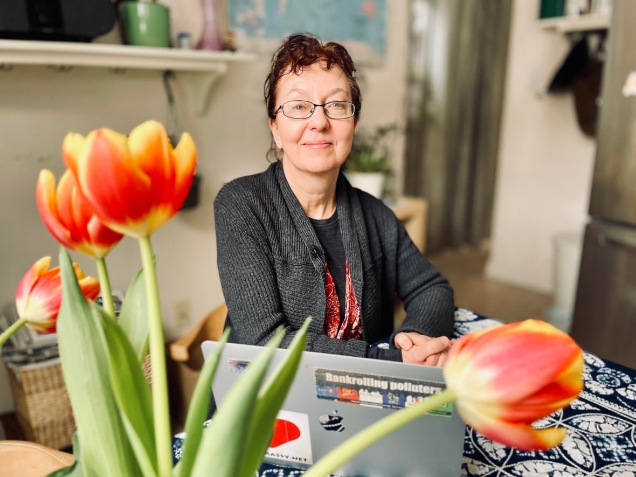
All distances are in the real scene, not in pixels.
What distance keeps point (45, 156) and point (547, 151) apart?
293cm

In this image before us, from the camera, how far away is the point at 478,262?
4039 mm

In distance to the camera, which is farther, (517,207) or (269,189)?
(517,207)

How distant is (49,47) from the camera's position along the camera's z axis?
4.73ft

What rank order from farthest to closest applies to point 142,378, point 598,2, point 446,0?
1. point 446,0
2. point 598,2
3. point 142,378

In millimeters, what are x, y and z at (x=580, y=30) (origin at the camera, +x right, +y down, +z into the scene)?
(1553, -1232, 2947)

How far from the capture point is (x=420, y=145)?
12.2 ft

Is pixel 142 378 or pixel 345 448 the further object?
pixel 142 378

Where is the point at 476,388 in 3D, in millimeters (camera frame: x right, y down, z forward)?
(103, 98, 326)

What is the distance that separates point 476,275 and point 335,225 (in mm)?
2853

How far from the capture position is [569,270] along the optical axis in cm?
285

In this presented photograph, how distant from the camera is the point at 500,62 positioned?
393 cm

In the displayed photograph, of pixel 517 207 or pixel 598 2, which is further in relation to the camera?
pixel 517 207

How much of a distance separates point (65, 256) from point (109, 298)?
54mm

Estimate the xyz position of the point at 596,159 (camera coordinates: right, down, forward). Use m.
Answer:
(1.27, -0.36, 2.26)

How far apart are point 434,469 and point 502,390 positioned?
1.30 feet

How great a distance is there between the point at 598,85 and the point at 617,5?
2.82 ft

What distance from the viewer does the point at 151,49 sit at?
5.33 feet

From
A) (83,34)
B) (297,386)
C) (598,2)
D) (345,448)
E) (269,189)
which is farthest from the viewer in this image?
(598,2)

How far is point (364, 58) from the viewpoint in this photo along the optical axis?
2.69 meters

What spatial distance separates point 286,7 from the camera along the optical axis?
2266 mm

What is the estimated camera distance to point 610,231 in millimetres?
2238

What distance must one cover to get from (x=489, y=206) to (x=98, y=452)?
430cm
